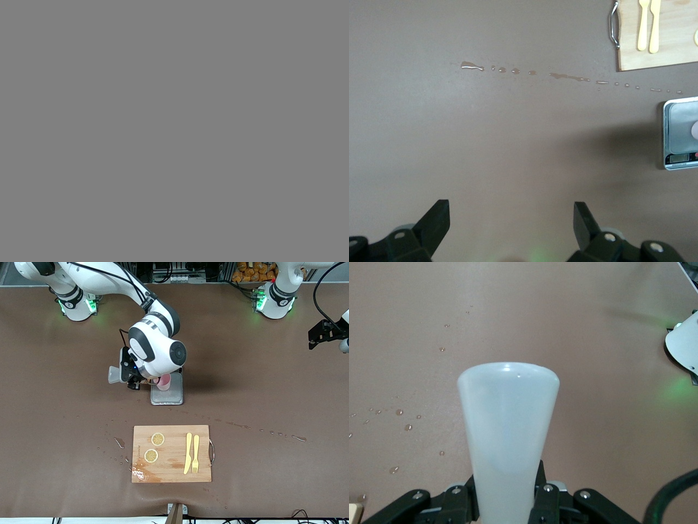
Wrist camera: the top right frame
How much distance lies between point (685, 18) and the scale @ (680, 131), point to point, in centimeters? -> 29.2
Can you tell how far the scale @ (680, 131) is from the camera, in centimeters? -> 57.3
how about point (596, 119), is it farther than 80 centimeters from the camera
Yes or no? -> No.
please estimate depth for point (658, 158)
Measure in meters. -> 0.627
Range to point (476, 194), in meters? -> 0.646
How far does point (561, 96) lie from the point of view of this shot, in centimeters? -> 59.4
